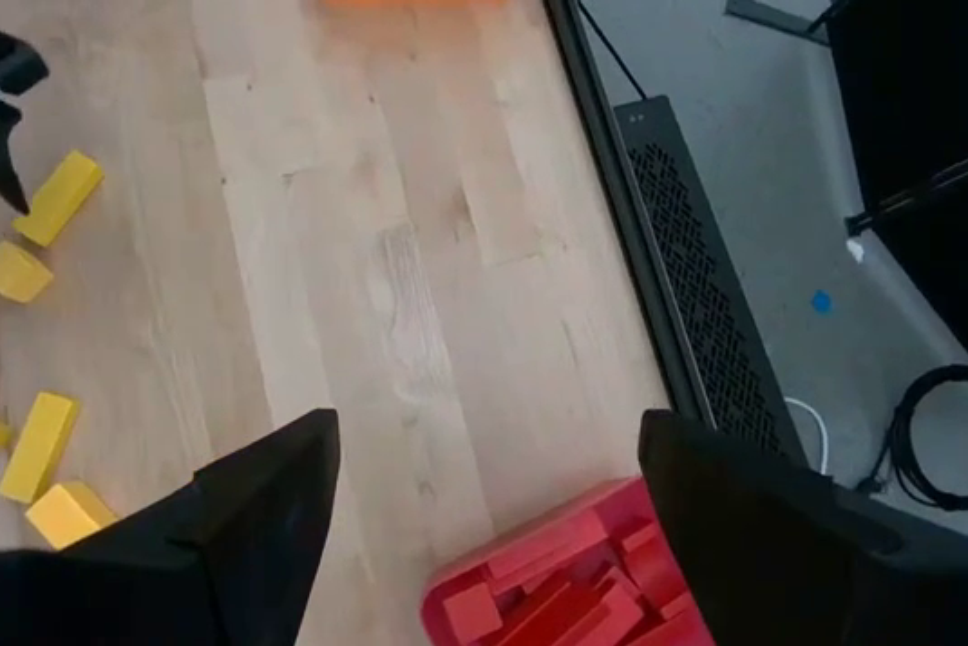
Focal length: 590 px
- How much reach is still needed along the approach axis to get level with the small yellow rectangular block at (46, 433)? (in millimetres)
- 264 mm
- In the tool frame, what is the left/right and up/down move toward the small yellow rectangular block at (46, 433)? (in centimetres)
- left by 29.2 cm; down by 16.0 cm
